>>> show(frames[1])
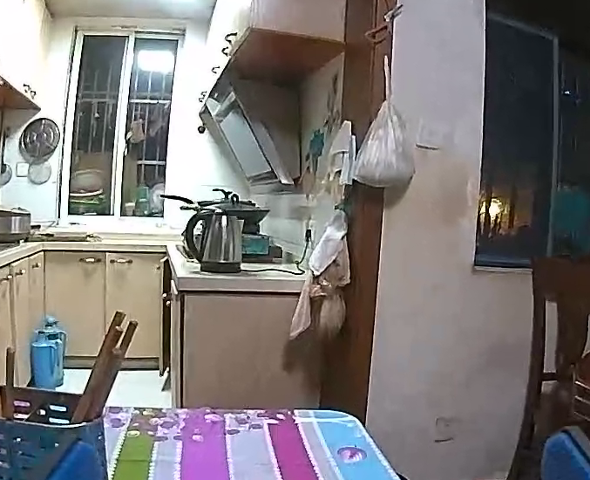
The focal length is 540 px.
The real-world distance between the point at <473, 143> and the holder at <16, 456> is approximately 1.66 m.
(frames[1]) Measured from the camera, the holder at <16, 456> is 0.38 m away.
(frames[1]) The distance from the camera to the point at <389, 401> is 1.69 m.
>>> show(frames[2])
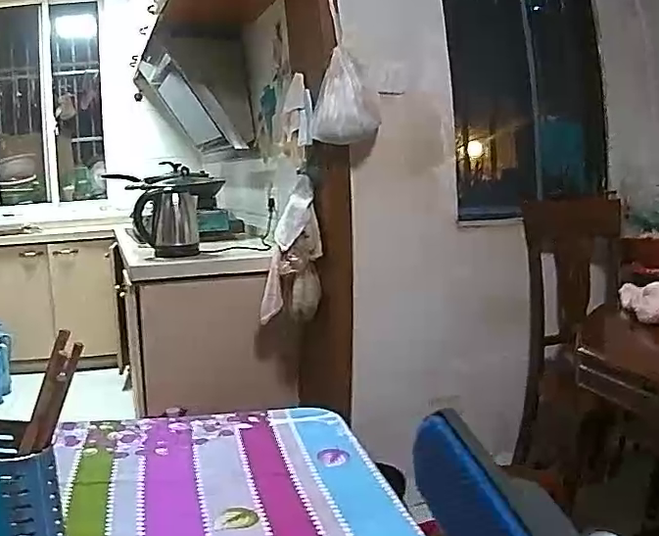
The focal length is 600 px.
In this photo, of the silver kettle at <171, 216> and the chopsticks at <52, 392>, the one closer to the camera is the chopsticks.
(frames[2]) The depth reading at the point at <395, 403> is 1.81 m.
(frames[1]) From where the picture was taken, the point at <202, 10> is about 3.35 m away.
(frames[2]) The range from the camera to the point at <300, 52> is 1.72 m.
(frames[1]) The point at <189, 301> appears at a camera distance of 1.78 m.
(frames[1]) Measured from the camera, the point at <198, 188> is 3.68 m away.
